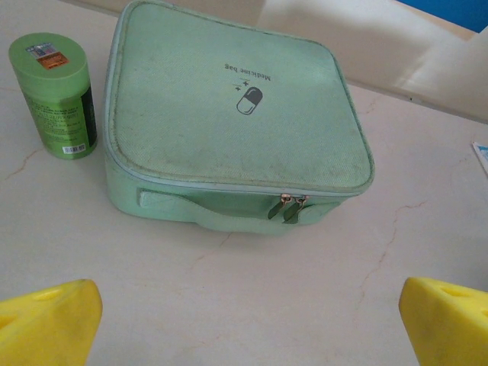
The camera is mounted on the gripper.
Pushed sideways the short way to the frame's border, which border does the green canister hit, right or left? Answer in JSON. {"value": "left"}
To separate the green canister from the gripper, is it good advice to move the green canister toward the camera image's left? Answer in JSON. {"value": "yes"}
